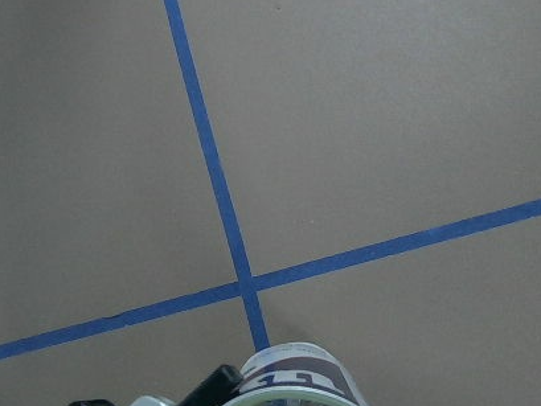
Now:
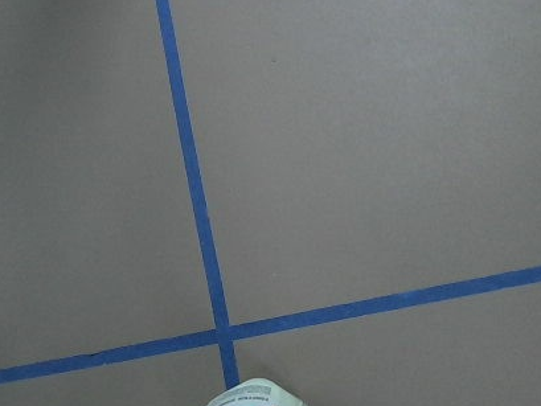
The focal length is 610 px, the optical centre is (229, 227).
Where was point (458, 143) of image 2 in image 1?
[474, 74]
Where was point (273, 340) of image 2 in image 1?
[297, 288]
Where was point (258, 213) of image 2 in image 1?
[273, 161]
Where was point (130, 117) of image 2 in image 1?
[135, 74]
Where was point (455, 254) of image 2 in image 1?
[479, 187]
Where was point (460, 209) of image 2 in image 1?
[482, 141]
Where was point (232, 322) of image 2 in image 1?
[254, 273]
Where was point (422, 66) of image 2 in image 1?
[431, 0]
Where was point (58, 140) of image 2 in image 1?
[64, 104]
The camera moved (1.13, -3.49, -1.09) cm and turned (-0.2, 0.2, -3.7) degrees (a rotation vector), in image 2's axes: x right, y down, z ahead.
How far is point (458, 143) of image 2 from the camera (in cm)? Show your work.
Same point in image 1: (474, 74)
Lens distortion: small
Without the rotation = (474, 74) rotated by (0.2, -0.2, 3.7) degrees = (481, 88)
Parallax in y = 88 - 143 = -55 px
Pixels from centre = 88 - 227 = -139 px
Depth = (focal length * move down - pixels from centre * move ahead) / parallax = (610 * (-3.49) - (-139) * (-1.09)) / (-55) = (-2128.9 - 151.51) / (-55) = -2280.41 / (-55) = 41.5 cm
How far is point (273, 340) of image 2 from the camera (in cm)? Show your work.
Same point in image 1: (297, 288)
Lens distortion: small
Without the rotation = (297, 288) rotated by (0.2, -0.2, 3.7) degrees = (291, 290)
Parallax in y = 290 - 340 = -50 px
Pixels from centre = 290 - 227 = 63 px
Depth = (focal length * move down - pixels from centre * move ahead) / parallax = (610 * (-3.49) - 63 * (-1.09)) / (-50) = (-2128.9 - (-68.67)) / (-50) = -2060.23 / (-50) = 41.2 cm
